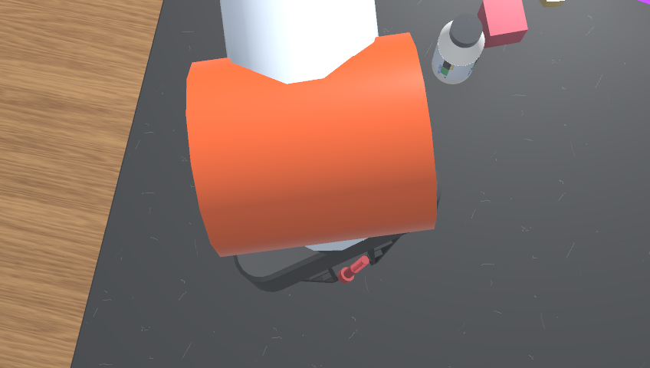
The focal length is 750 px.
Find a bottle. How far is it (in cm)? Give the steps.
Location: (458, 49)
Edge pixels: (438, 41), (479, 55)
Size in pixels = √((479 − 438)² + (55 − 41)²) = 43 px
Actual size ≈ 4.3 cm
Depth = focal length × actual size / size in pixels = 750 × 4.3 / 43 = 75.0 cm
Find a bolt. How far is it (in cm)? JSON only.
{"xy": [352, 270], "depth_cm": 60.9}
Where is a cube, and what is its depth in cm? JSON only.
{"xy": [502, 21], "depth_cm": 78.6}
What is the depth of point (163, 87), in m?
0.83
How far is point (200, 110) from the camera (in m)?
0.28
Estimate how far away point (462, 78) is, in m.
0.80
